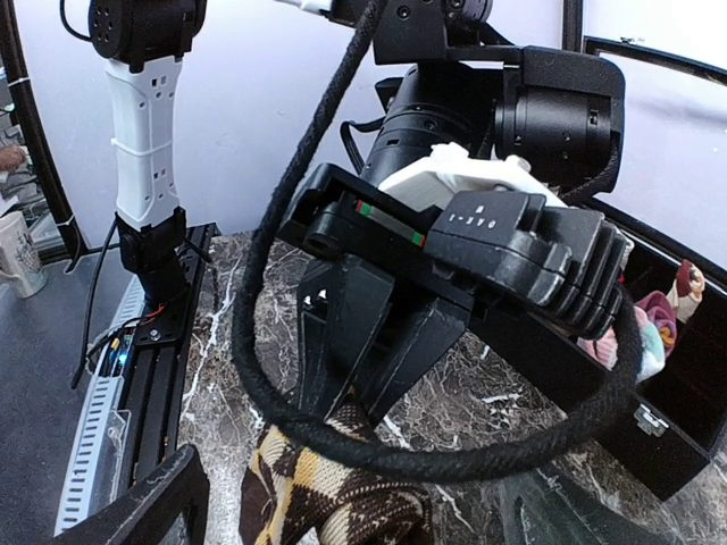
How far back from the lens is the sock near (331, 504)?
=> I'd estimate 10.2 cm.
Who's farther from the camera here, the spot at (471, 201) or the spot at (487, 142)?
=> That's the spot at (487, 142).
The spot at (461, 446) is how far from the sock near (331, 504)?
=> Around 24.7 cm.
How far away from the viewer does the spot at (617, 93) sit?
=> Its depth is about 13.5 cm.
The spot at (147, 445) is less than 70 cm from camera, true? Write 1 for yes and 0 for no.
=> 1
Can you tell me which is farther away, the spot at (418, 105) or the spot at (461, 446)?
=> The spot at (461, 446).
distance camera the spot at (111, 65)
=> 25.9 cm.
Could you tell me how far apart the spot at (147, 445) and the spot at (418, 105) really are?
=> ~37.4 cm
